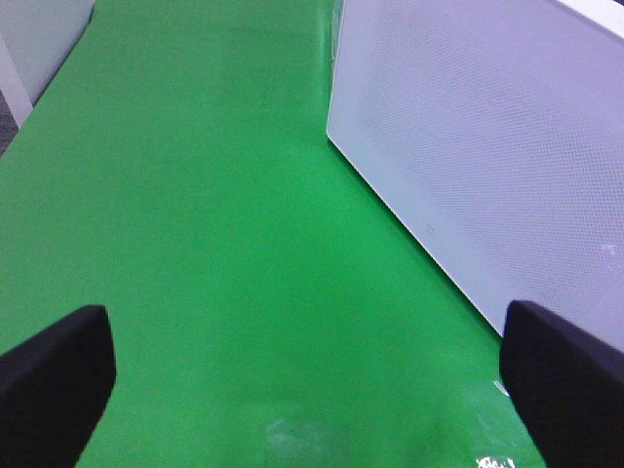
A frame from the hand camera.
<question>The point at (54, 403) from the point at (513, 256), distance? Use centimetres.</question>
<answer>33.1 cm</answer>
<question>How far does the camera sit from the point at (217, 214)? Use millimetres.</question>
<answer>476 mm</answer>
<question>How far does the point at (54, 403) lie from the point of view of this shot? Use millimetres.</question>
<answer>94 mm</answer>
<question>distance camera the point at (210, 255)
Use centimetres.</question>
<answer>44.2 cm</answer>
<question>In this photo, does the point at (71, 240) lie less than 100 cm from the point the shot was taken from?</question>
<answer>yes</answer>
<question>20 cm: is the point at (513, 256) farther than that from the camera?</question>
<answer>yes</answer>
